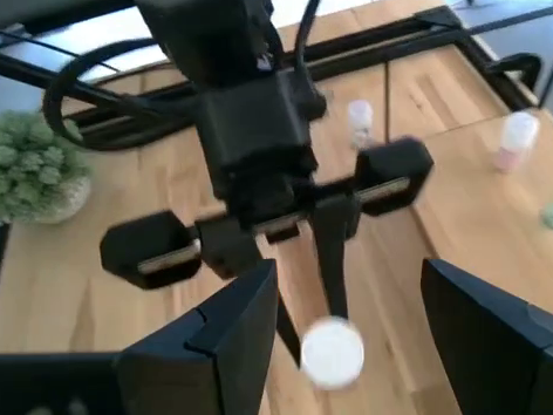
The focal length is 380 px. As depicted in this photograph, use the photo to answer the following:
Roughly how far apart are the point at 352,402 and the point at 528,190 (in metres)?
0.288

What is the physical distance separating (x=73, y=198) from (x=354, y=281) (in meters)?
0.385

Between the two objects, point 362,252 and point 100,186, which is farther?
point 100,186

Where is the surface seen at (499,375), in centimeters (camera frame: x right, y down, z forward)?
(4.1, 3.1, 6.4)

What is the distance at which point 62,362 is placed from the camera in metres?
0.037

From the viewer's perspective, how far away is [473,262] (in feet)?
1.164

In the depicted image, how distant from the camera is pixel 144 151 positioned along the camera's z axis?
24.09 inches

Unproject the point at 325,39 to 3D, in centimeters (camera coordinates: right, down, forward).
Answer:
(8.7, -29.5, 66.0)

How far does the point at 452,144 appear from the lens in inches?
17.24

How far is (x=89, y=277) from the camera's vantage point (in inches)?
19.74

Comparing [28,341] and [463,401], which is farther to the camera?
[28,341]

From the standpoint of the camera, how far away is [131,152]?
61.6 centimetres

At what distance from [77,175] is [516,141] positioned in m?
0.522

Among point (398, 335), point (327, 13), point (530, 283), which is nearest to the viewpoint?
point (530, 283)

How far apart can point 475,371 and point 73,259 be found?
543 millimetres

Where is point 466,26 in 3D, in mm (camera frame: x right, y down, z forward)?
(344, -328, 647)

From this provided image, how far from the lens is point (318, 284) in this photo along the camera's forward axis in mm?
426

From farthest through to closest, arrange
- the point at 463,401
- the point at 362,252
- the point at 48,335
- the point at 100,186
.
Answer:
the point at 100,186
the point at 48,335
the point at 362,252
the point at 463,401

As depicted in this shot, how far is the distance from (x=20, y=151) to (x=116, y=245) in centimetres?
35.2

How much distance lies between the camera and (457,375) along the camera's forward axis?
80 mm

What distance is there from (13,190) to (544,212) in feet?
1.932

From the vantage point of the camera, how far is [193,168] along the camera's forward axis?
0.569 metres
